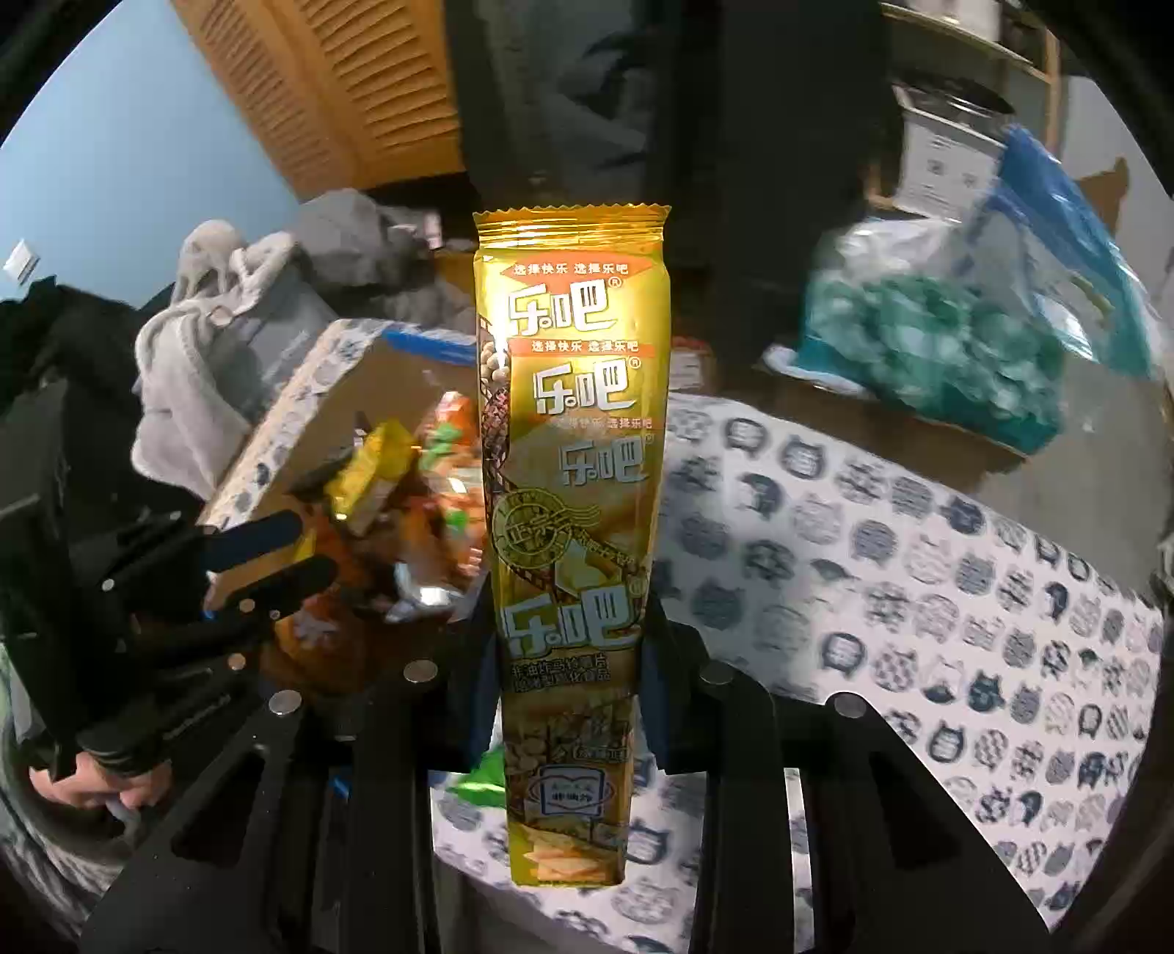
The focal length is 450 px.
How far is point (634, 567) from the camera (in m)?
0.093
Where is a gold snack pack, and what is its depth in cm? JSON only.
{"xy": [572, 286], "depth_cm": 8.3}
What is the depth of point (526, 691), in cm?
9.5
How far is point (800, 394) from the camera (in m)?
0.450
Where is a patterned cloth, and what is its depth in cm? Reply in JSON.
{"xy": [821, 568], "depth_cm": 29.3}
